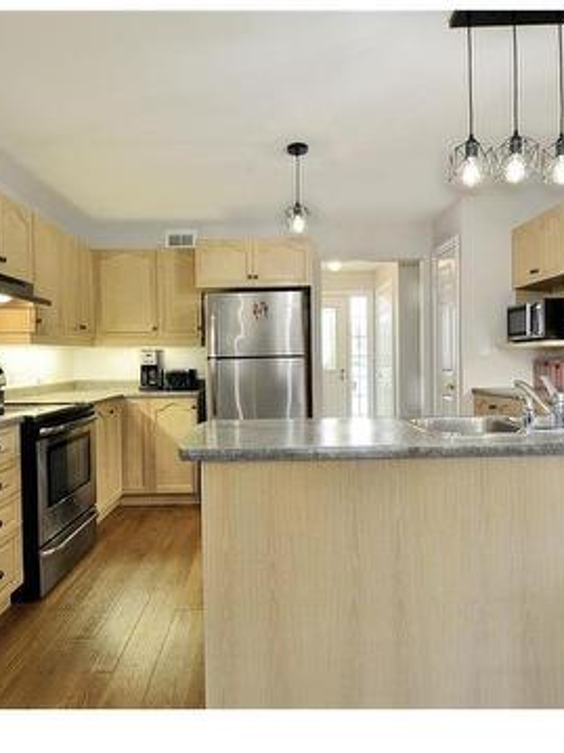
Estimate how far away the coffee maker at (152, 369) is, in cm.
468.8
